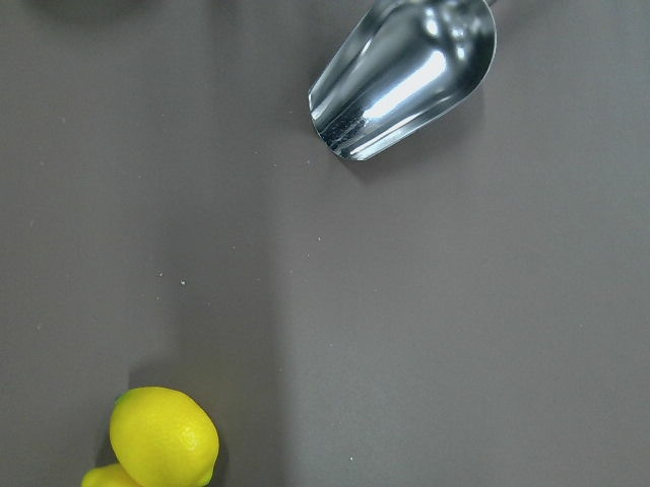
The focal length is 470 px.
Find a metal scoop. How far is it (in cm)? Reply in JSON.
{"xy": [416, 56], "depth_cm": 34.7}
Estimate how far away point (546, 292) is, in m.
0.369
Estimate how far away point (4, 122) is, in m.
0.393
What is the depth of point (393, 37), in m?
0.345
